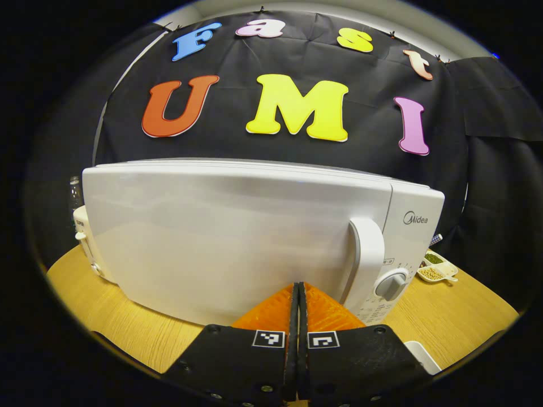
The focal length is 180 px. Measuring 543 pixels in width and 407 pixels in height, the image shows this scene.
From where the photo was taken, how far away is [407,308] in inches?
8.38

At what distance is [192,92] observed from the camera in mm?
502

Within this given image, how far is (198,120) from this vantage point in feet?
1.736

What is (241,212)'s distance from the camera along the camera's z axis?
4.66 inches

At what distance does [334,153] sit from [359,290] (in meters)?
0.531

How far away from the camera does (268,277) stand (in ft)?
0.435

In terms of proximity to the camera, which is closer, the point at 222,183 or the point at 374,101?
the point at 222,183

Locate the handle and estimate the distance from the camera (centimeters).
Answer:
(367,260), 9.7 centimeters

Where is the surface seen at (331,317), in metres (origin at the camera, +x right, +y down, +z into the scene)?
(0.030, 0.074, 0.079)

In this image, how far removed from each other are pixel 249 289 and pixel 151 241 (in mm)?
100

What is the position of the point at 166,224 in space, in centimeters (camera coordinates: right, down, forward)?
(-8.5, 1.8, 12.7)

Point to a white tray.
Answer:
[422,358]

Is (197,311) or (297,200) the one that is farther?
(197,311)

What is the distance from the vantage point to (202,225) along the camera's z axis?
0.124m

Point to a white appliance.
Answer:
(89, 239)

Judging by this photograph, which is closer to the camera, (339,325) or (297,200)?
(339,325)

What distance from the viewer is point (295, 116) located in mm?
527

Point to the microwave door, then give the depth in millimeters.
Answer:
(226, 237), 125 millimeters

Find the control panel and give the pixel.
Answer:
(410, 237)

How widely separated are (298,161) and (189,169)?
1.577 feet

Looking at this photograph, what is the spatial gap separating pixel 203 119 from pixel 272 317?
0.643 m

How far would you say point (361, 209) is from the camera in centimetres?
11.2
